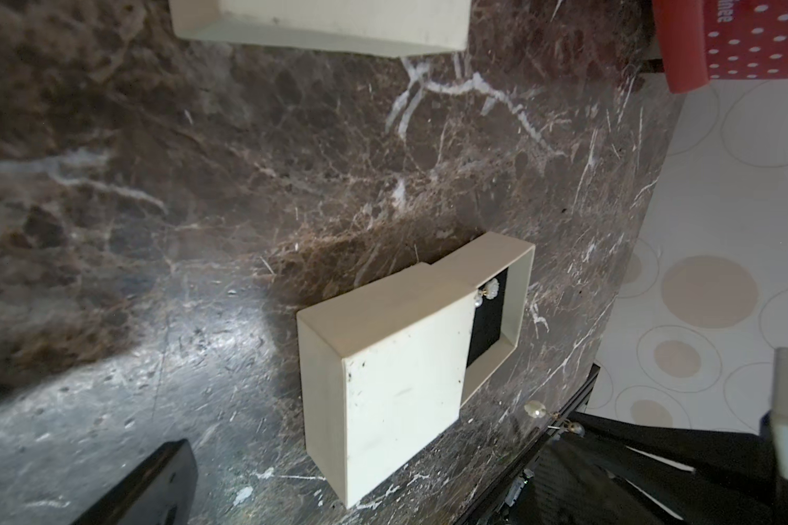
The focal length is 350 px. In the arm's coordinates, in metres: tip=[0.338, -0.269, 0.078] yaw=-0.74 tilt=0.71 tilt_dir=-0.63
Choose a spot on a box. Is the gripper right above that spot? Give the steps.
Box: at (379, 0)
Spot straight below the gripper: (255, 345)
Offset right in the picture ~ 0.028 m
Offset up in the picture ~ 0.106 m
Picture right, in the arm's axes = (cos(yaw), sin(yaw)) = (cos(-0.74), sin(-0.74)) = (0.738, -0.674)
Picture up, in the arm's axes = (-sin(yaw), cos(yaw)) = (0.674, 0.738)
Move = offset right * picture right + offset up * picture up = 0.028 * (0.738, -0.674) + 0.106 * (0.674, 0.738) = (0.092, 0.059) m
New position = tip + move = (0.338, -0.269) + (0.092, 0.059) = (0.430, -0.210) m
Length of the move = sqrt(0.092**2 + 0.059**2) = 0.109 m
Lined up (within 0.02 m)? 0.109 >= 0.02, so no
